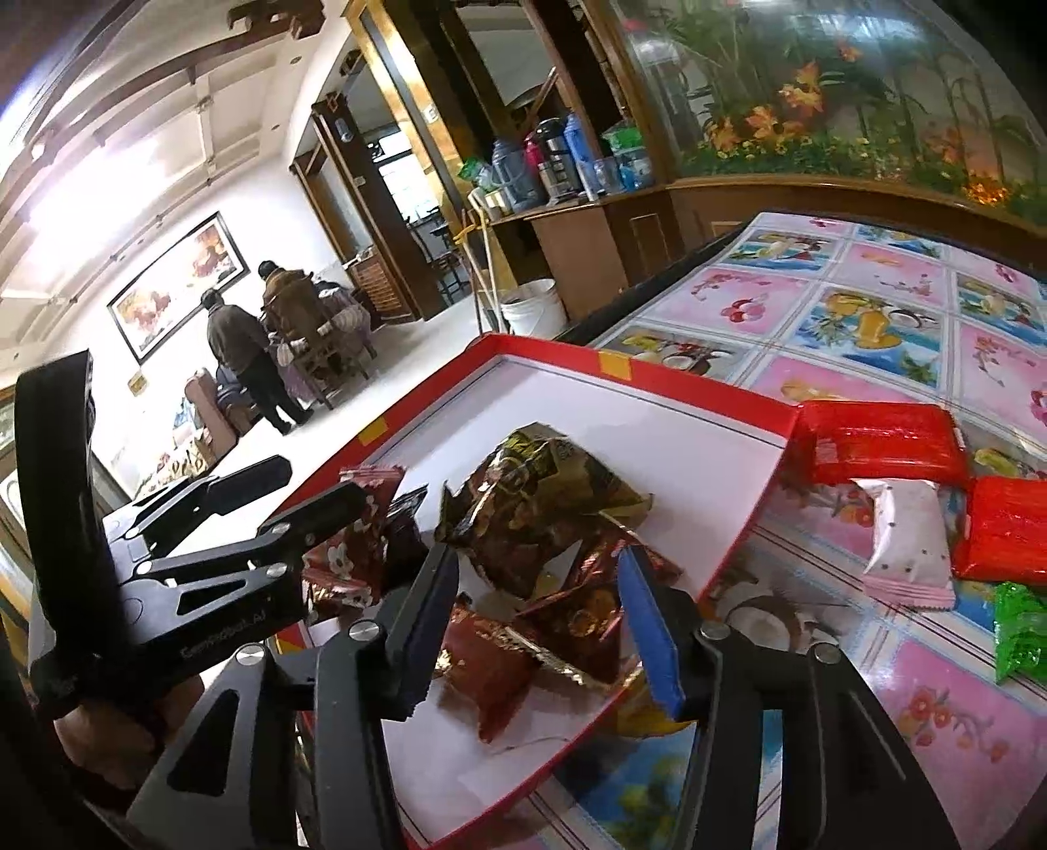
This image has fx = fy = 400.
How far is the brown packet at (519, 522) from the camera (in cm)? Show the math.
Real span ≈ 7.2 cm
Endpoints: (471, 561), (597, 460)
Span in the image = √((597 − 471)² + (561 − 460)²) = 161 px
Depth = focal length × real span ÷ span in the image = 400 × 7.2 ÷ 161 = 17.9 cm
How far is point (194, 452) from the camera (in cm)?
308.3
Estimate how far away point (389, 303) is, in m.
3.820
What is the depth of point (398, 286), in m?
3.487
